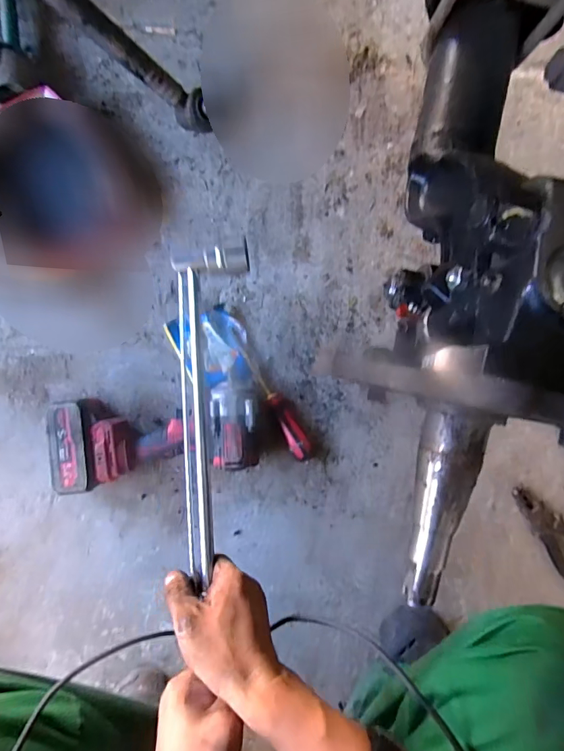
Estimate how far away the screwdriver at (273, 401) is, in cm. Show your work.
Edge pixels: (247, 339), (306, 459)
Physical size parallel to the image plane ≈ 19.0 cm
Size in the image = √((306 - 247)² + (459 - 339)²) = 134 px
Focal length ≈ 420 px
Distance from the camera = focal length · physical size / size in the image = 420 · 19.0 / 134 = 59.6 cm
